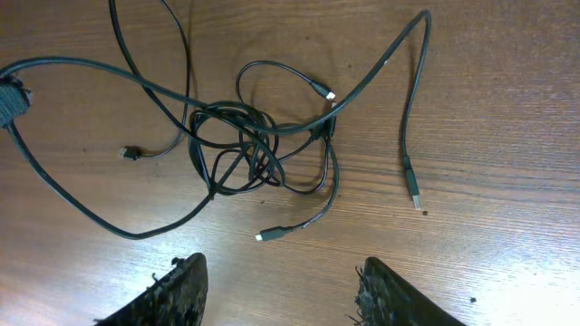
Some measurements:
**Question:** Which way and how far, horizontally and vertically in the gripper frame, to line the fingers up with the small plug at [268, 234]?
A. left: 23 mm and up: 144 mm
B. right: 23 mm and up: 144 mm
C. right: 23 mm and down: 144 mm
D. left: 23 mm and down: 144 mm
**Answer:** D

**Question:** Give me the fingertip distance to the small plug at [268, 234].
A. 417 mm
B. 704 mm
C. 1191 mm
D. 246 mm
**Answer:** D

